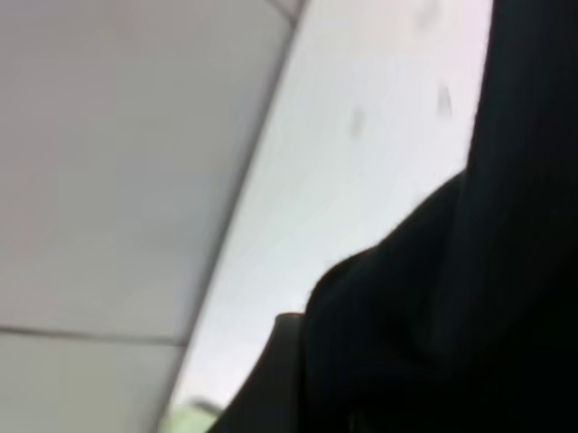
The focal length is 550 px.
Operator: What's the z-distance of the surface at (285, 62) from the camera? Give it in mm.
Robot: 598 mm
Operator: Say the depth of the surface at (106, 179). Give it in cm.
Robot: 45.5 cm
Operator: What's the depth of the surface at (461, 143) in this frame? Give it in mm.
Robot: 470 mm
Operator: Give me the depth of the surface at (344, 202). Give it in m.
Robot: 0.521 m
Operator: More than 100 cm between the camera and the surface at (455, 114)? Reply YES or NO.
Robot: NO
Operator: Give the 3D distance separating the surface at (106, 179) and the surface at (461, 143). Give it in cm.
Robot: 29.9 cm
